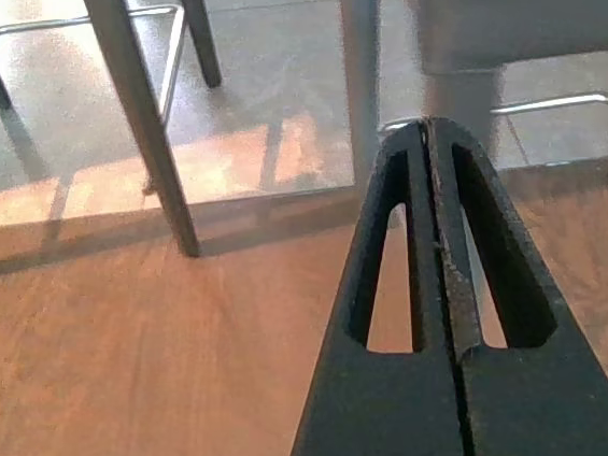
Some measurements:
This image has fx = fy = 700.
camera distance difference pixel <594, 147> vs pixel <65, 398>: 0.167 metres
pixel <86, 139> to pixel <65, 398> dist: 0.485 metres
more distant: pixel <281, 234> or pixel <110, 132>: pixel <110, 132>
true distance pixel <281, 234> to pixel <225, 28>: 0.584 metres
